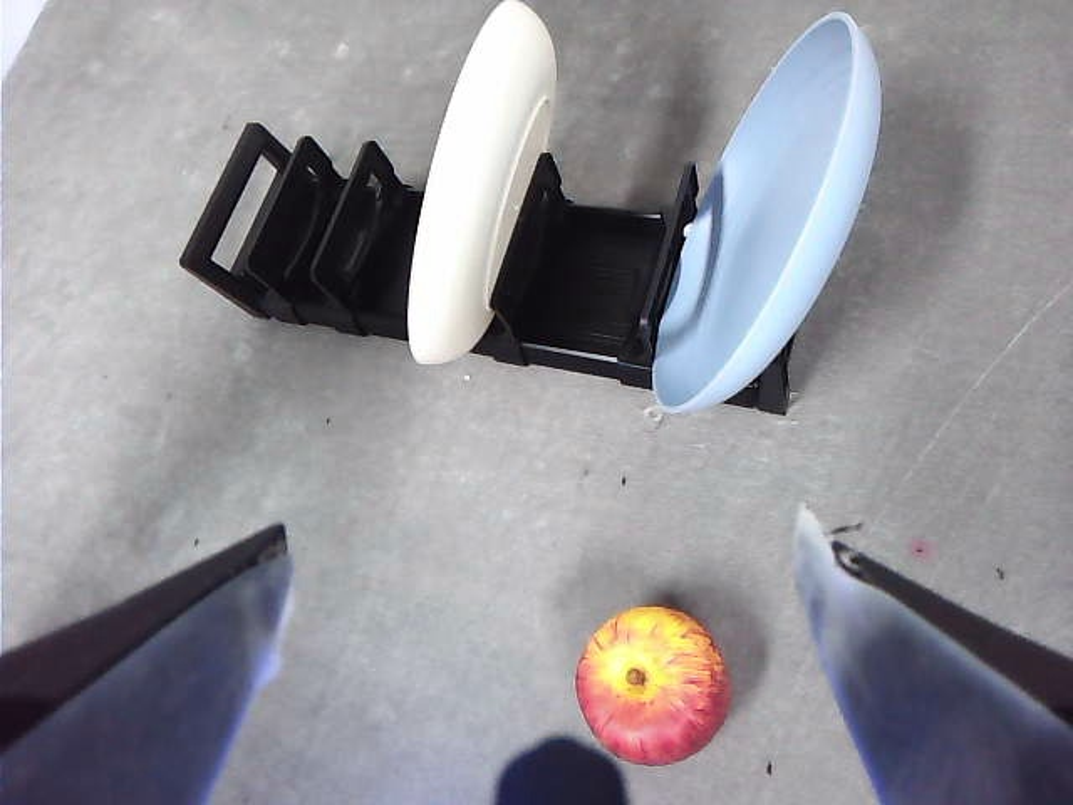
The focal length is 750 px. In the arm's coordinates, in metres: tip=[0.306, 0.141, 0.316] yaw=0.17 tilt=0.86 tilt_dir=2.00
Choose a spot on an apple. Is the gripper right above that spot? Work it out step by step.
Apple: pixel (653, 685)
Where the gripper would land: (693, 680)
Offset right in the image ≈ -0.018 m
Offset up in the image ≈ -0.001 m
Image right, in the arm's axes = (cos(yaw), sin(yaw)) = (cos(0.17), sin(0.17)) = (0.986, 0.169)
Image up, in the arm's axes = (-sin(yaw), cos(yaw)) = (-0.169, 0.986)
Move = offset right × image right + offset up × image up = -0.018 × (0.986, 0.169) + (-0.001) × (-0.169, 0.986) = (-0.018, -0.004) m
New position = tip + move = (0.306, 0.141) + (-0.018, -0.004) = (0.288, 0.137) m
Length of the move = √((-0.018)² + (-0.004)²) = 0.018 m
Lined up (within 0.02 m)? 0.018 < 0.02, so yes
